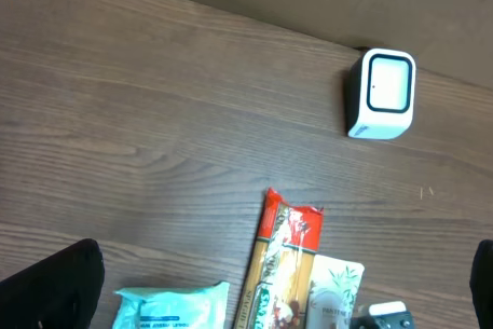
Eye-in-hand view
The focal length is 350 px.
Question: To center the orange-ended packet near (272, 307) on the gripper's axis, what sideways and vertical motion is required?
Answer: Shift 1.3 centimeters to the left and 30.6 centimeters down.

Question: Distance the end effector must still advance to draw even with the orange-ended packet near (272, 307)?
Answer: Roughly 22.1 centimeters.

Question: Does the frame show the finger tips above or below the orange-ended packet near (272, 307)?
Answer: In the frame, the finger tips are above the orange-ended packet near (272, 307).

